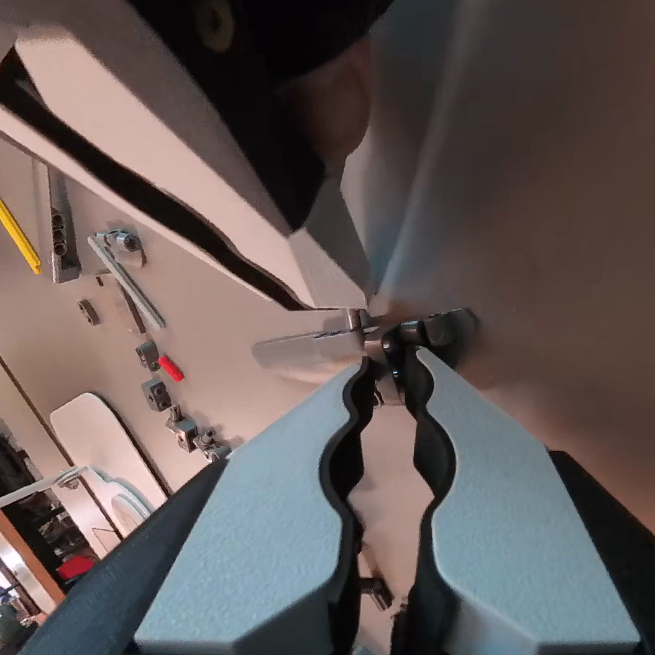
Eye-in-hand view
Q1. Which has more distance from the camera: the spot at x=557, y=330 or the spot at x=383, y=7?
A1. the spot at x=557, y=330

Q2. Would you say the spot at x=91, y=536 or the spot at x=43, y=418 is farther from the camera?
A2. the spot at x=91, y=536

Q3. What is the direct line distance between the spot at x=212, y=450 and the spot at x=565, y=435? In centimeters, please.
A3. approximately 19.5 centimetres

